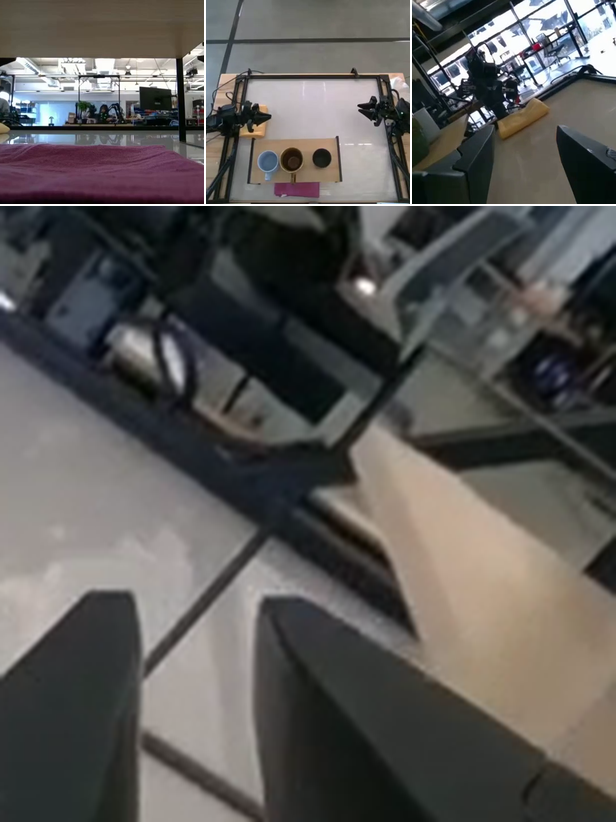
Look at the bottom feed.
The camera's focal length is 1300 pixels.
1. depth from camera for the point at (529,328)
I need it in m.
About 4.394 m.
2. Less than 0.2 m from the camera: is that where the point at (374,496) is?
No.
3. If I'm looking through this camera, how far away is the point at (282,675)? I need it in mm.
About 98 mm.
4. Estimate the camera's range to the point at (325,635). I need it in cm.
About 9.9 cm.
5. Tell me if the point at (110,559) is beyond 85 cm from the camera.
No.
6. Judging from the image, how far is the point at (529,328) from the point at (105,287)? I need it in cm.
About 378.5 cm.
